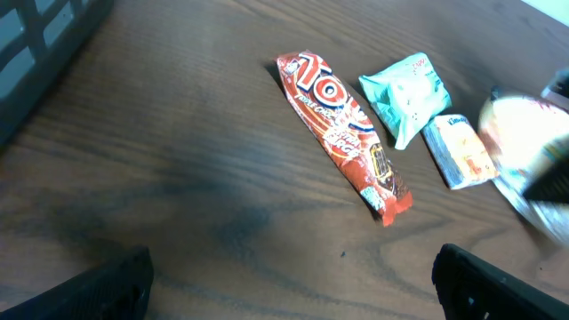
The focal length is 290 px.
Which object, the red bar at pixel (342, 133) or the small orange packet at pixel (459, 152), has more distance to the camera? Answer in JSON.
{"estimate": "small orange packet"}
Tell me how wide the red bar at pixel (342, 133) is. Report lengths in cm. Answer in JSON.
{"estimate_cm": 4.4}
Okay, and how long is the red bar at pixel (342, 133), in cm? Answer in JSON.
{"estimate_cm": 16.3}
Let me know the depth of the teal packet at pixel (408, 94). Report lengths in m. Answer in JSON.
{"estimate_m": 0.281}
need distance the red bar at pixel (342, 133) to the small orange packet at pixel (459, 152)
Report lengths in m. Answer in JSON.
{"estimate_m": 0.135}
